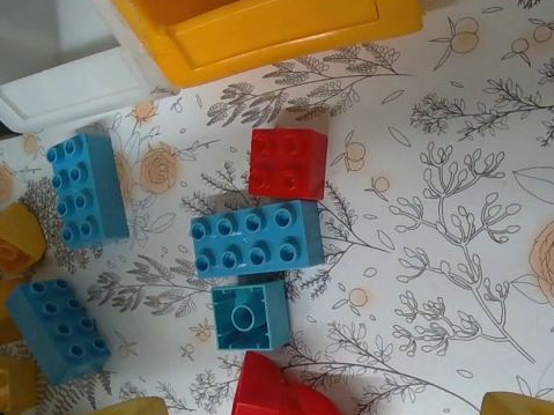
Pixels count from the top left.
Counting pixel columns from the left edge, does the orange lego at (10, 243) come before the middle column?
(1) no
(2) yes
2
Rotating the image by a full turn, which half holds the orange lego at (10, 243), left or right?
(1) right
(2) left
2
